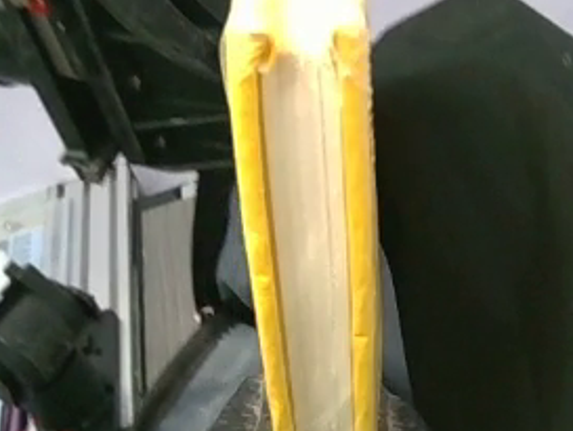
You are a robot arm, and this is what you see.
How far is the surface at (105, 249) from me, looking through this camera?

I'd say 89.4 centimeters.

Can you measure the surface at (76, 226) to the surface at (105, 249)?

5.9 centimeters

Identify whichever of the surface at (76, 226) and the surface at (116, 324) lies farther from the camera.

the surface at (76, 226)

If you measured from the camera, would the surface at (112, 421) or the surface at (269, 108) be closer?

The surface at (269, 108) is the nearer one.

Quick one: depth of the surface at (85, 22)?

About 31.6 centimeters.

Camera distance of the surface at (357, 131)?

Estimated at 8.6 centimeters.

